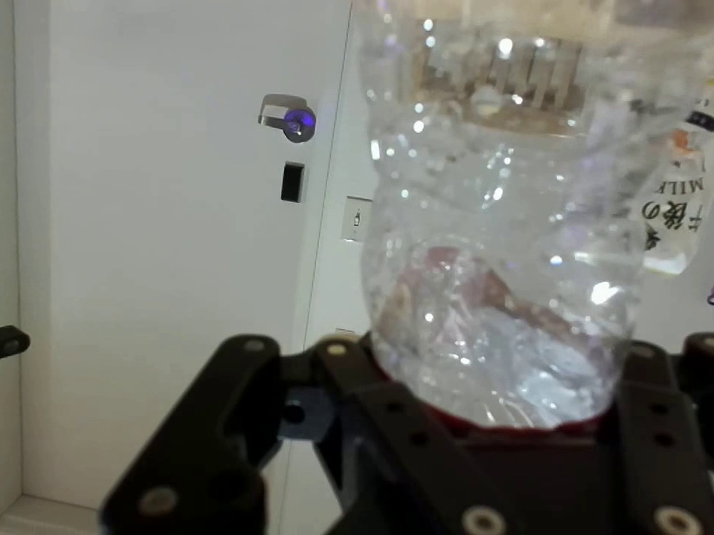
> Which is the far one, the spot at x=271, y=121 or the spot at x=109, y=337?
The spot at x=109, y=337.
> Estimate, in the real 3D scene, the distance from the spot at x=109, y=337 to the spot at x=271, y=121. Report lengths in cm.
About 87 cm.
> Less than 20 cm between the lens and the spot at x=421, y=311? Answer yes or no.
Yes.
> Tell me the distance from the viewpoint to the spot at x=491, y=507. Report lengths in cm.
About 7 cm.
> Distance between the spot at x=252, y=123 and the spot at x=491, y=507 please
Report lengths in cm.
About 153 cm.
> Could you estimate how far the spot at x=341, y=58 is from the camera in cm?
About 143 cm.
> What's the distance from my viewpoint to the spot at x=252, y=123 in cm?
About 151 cm.
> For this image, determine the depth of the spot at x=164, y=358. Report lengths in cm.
About 173 cm.
